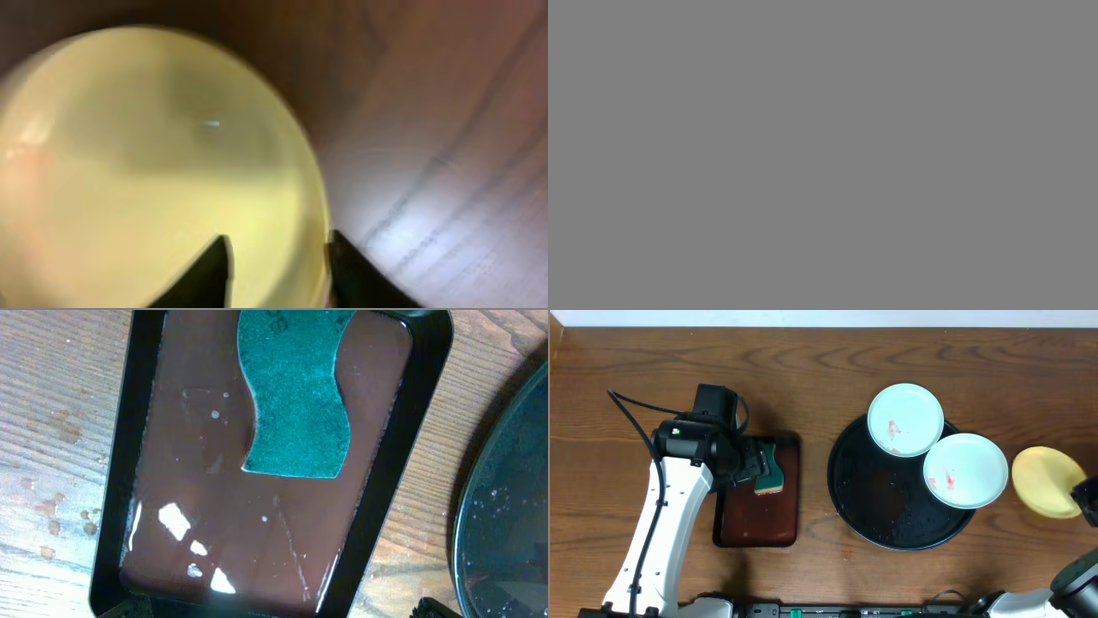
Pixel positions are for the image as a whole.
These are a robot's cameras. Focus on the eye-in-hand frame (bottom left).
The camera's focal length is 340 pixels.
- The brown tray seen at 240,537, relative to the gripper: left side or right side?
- Left
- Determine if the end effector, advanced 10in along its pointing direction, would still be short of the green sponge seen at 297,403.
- Nope
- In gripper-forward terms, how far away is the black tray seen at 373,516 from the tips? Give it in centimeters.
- 15.5cm
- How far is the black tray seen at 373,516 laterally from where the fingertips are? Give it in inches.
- 2.7in to the right
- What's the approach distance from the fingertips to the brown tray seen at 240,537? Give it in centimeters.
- 15.6cm
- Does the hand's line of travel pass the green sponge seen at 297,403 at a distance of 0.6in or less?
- Nope
